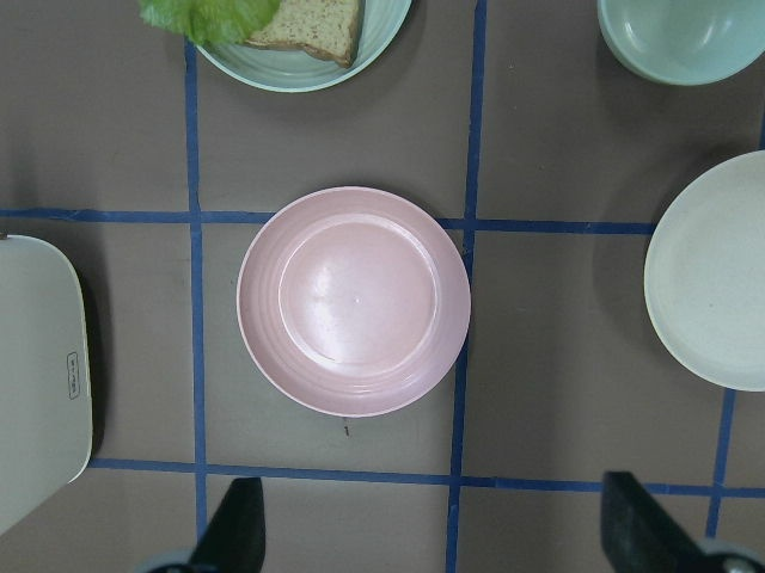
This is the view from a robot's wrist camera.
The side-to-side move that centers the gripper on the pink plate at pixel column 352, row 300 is 4.5 cm left.
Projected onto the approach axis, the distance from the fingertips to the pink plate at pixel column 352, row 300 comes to 34.1 cm.
